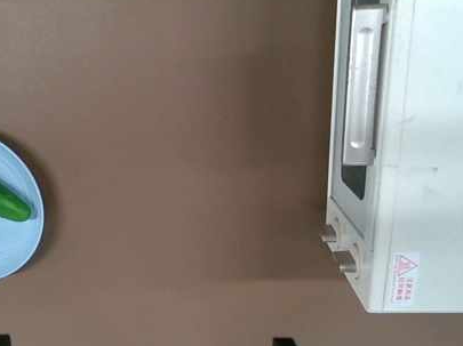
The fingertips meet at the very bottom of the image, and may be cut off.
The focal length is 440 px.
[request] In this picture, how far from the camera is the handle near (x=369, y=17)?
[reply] Approximately 0.355 m
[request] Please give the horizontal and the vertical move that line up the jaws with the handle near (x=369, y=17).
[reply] 0.164 m right; 0.164 m up
